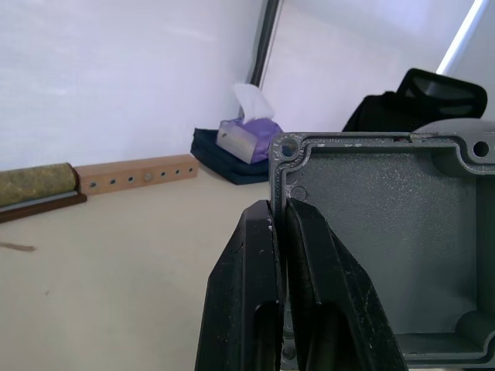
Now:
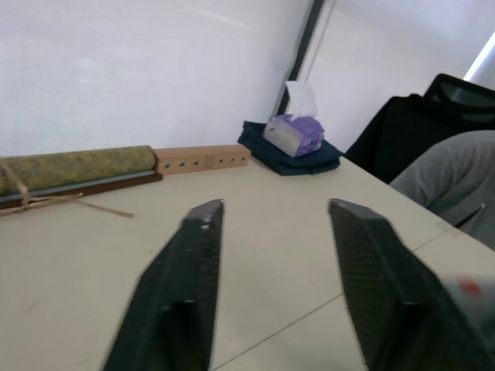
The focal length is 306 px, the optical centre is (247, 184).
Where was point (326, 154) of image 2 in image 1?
hidden
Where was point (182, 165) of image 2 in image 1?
[112, 182]
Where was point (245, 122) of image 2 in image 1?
[196, 130]
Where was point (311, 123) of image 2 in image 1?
[266, 125]
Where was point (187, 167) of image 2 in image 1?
[119, 184]
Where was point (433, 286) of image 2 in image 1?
on the gripper
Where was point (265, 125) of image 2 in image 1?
[218, 131]
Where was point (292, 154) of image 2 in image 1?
[248, 161]
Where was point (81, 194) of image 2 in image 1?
out of view
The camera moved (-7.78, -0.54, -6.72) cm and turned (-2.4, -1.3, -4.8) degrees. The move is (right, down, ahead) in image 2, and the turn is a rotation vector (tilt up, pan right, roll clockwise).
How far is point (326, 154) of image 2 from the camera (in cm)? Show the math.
Match in image 1: hidden, so can't triangulate
Estimated depth ≈ 71.6 cm
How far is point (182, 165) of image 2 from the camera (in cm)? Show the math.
Match in image 1: (112, 182)
Lens distortion: small
Without the rotation = (112, 182) rotated by (2.4, 1.3, 4.8) degrees = (121, 158)
Disparity in x = 121 - 182 = -61 px
Pixels from centre = 121 - 247 = -126 px
Depth = (focal length × move right - pixels from centre × move ahead) / disparity = (306 × (-7.78) - (-126) × (-6.72)) / (-61) = (-2380.68 - 846.72) / (-61) = -3227.4 / (-61) = 52.9 cm
